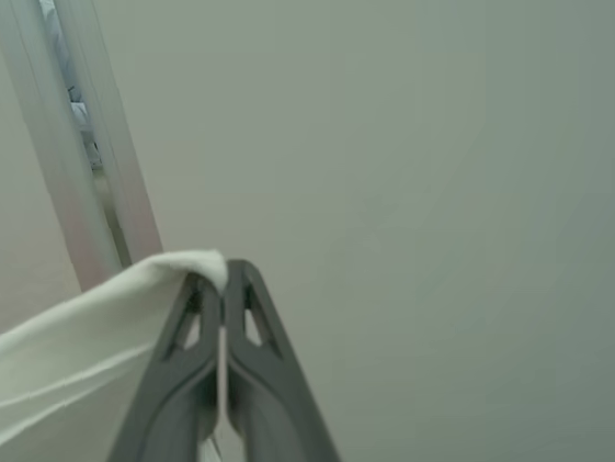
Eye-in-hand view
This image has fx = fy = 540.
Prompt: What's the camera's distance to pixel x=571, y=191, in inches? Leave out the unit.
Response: 18.5

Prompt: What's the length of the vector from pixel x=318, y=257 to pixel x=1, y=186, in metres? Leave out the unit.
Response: 0.272

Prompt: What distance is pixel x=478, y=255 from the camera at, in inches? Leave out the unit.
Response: 18.6

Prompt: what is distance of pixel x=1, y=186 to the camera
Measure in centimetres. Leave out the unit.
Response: 41.5

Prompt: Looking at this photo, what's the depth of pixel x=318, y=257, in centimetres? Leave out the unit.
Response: 46.0

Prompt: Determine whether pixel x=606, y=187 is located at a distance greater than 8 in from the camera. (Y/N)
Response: Y

